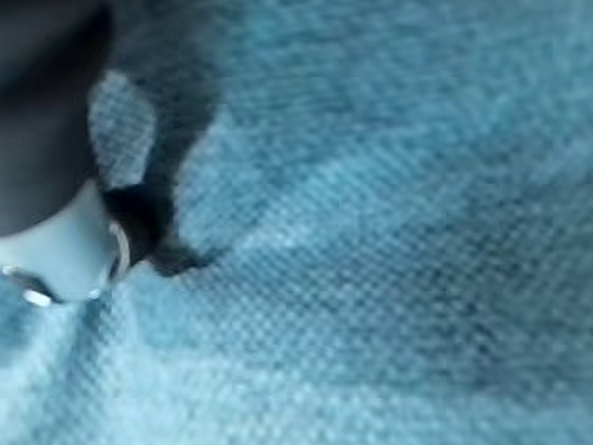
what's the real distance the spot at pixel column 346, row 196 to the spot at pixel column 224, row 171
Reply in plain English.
2.4 cm or so.
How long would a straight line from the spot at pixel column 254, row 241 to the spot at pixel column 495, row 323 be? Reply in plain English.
It's about 4.3 cm.
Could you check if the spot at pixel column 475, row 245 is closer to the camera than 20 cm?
Yes
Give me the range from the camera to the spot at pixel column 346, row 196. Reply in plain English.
Its depth is about 10.0 cm.
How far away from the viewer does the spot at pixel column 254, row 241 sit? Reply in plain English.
Roughly 10.6 cm.
